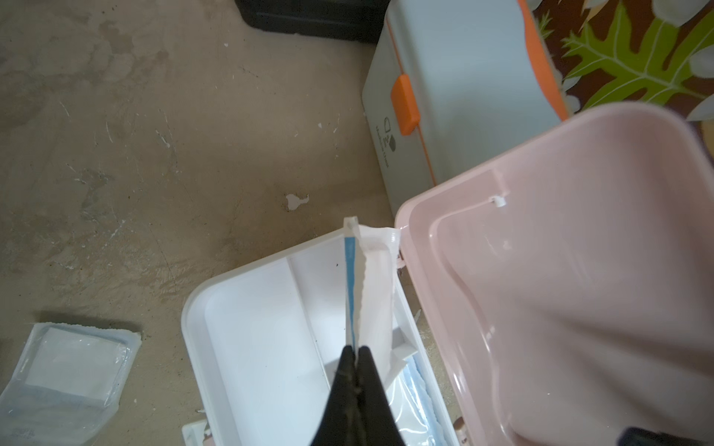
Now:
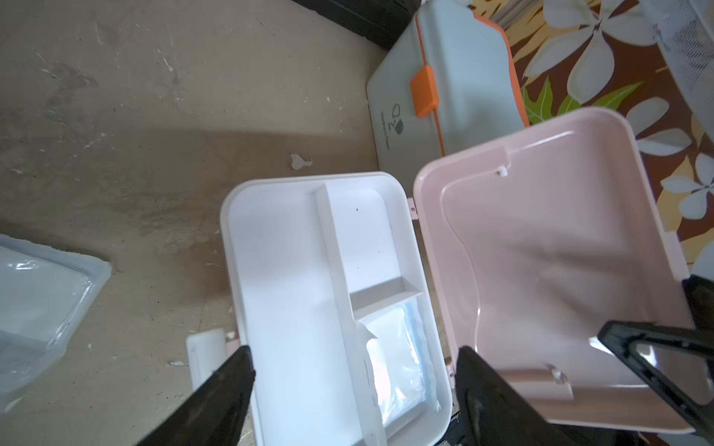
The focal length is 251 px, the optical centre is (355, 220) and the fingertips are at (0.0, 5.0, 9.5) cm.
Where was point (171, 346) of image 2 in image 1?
[197, 396]
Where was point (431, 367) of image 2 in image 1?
[440, 430]
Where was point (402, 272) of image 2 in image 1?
[397, 323]
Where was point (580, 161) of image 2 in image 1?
[608, 174]
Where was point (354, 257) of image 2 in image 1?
[340, 317]
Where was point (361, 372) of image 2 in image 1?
out of view
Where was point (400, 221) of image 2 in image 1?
[386, 270]
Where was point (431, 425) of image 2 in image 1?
out of view
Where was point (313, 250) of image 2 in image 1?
[297, 319]
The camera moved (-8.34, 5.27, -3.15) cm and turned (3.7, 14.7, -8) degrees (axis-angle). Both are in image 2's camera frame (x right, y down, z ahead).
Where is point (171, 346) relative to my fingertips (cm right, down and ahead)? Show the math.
Match in image 1: (197, 396)
Lens distortion: small
Without the rotation = (197, 396) rotated by (-3.7, -14.7, 8) degrees = (38, 436)
Disparity in x = 38 - 171 = -133 px
Pixels from centre = 38 - 355 = -317 px
Depth = (focal length × move right - pixels from centre × move ahead) / disparity = (251 × (-8.34) - (-317) × (-3.15)) / (-133) = (-2093.34 - 998.55) / (-133) = -3091.89 / (-133) = 23.2 cm
Right of the camera ≈ -17.0 cm
Down from the camera ≈ 10.9 cm
From the fingertips = (right, down, depth) - fingertips = (-17.0, 10.9, 23.2) - (0.0, 5.0, 9.5) = (-17.0, 5.9, 13.7) cm
Is that point where the fingertips would close? no
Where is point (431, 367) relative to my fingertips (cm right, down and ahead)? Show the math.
Match in image 1: (440, 430)
Lens distortion: small
Without the rotation = (440, 430) rotated by (-3.7, -14.7, 8) degrees = (344, 456)
Disparity in y = 456 - 367 = 89 px
Pixels from centre = 456 - 220 = 236 px
Depth = (focal length × move down - pixels from centre × move ahead) / disparity = (251 × 5.27 - 236 × (-3.15)) / 89 = (1322.77 - (-743.4)) / 89 = 2066.17 / 89 = 23.2 cm
Right of the camera ≈ 7.0 cm
Down from the camera ≈ 12.9 cm
From the fingertips = (right, down, depth) - fingertips = (7.0, 12.9, 23.2) - (0.0, 5.0, 9.5) = (7.0, 7.9, 13.7) cm
Is that point where the fingertips would close? no
